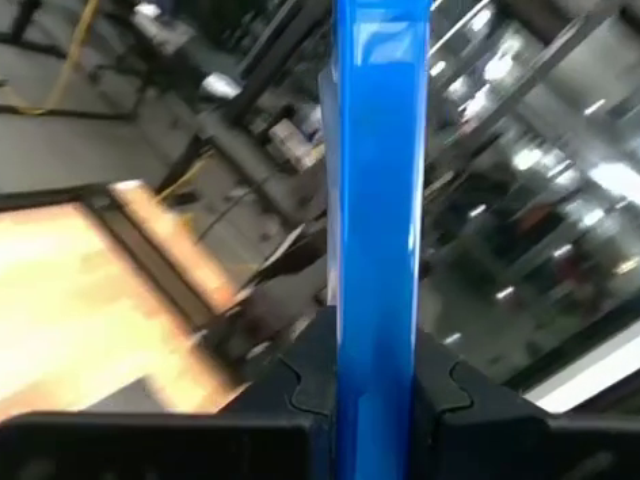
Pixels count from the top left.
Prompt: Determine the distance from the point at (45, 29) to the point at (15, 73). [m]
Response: 0.882m

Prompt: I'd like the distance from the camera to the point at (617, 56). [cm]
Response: 304.3cm

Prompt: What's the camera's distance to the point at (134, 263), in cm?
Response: 71.7cm

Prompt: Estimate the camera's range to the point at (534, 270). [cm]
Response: 344.0cm

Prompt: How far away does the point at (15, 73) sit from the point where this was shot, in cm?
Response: 238.4cm

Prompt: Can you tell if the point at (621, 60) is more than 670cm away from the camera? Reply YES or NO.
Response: NO

